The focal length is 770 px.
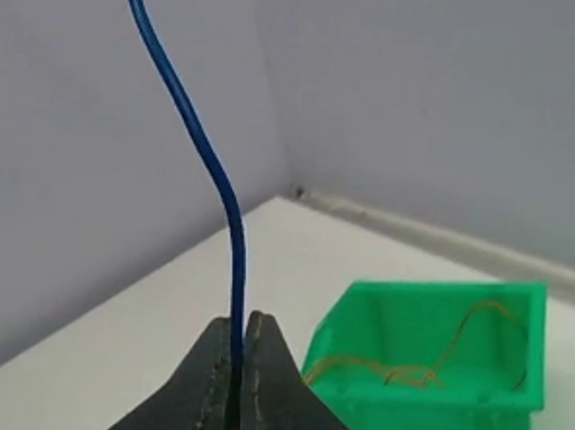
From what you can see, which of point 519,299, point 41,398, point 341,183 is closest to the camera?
point 519,299

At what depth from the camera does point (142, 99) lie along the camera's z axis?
2.522ft

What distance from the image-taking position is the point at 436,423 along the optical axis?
1.561 feet

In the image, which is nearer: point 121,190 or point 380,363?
point 380,363

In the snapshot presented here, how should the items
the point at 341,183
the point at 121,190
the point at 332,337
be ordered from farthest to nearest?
the point at 341,183 > the point at 121,190 > the point at 332,337

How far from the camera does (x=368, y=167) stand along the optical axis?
82.1cm

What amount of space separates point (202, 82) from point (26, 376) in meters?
0.35

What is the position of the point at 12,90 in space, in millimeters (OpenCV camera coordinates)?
(-245, -111, 679)

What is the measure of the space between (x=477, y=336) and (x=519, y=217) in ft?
0.56

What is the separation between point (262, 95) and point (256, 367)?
0.78 m

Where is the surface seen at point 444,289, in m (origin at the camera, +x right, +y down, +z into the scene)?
(0.114, 0.054, 0.557)

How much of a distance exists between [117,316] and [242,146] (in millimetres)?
245

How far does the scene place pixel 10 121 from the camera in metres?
0.69

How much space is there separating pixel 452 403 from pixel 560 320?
0.659ft

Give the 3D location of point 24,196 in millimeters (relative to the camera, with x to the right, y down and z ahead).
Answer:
(-247, -17, 712)

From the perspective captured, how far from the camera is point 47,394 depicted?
668 millimetres

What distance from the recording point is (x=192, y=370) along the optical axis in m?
0.11

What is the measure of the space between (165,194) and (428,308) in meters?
0.35

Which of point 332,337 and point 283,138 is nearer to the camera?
point 332,337

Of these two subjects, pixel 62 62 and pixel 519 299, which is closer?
pixel 519 299

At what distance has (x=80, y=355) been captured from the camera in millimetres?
707

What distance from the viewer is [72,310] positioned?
0.78 meters

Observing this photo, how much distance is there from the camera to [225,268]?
31.05 inches
